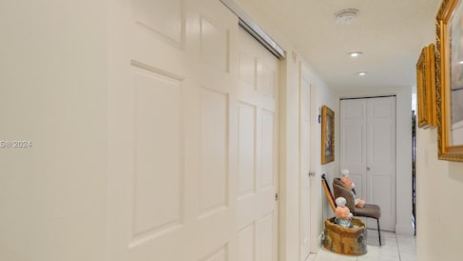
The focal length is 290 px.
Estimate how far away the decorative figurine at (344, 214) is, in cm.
361.1
